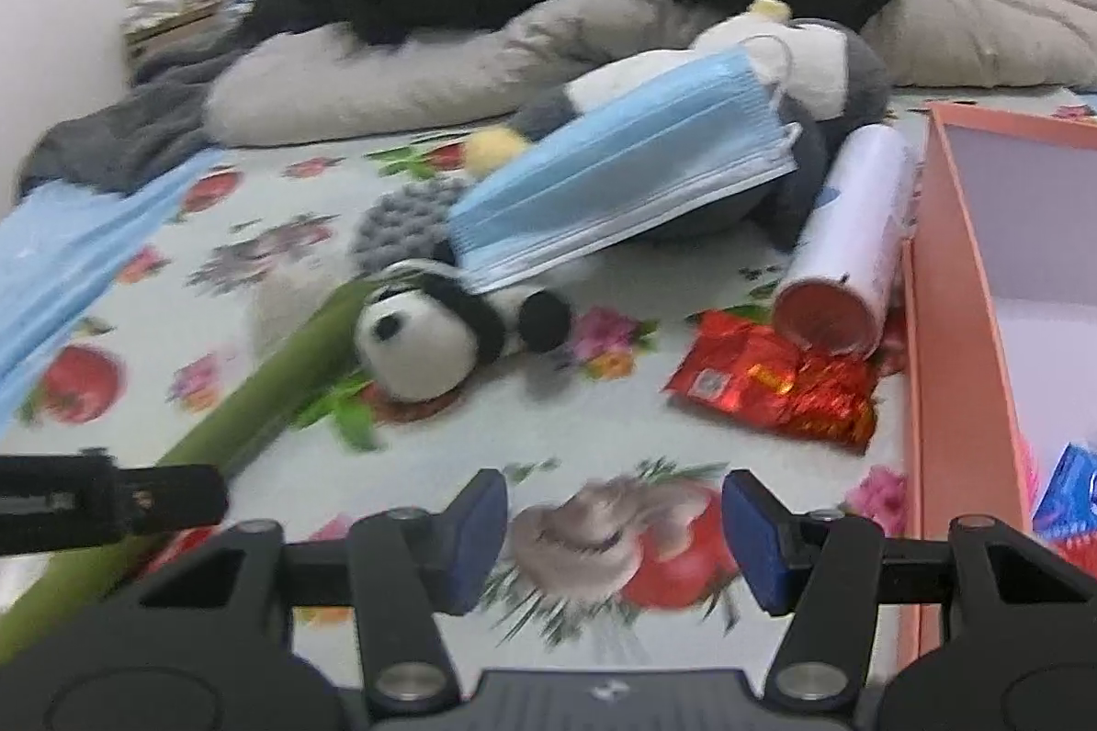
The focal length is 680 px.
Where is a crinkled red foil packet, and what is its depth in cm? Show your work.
Position in the image: (738, 369)
Opposite edges: (689, 352), (876, 416)
Apparent span = sqrt((876 - 689)^2 + (416 - 352)^2) = 198 px
Real span ≈ 9.9 cm
Depth = focal length * real span / apparent span = 680 * 9.9 / 198 = 34.0 cm
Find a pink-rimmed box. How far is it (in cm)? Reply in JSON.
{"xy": [1085, 269], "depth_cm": 33.5}
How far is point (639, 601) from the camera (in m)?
0.254
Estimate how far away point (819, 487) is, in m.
0.289
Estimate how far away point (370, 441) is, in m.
0.331
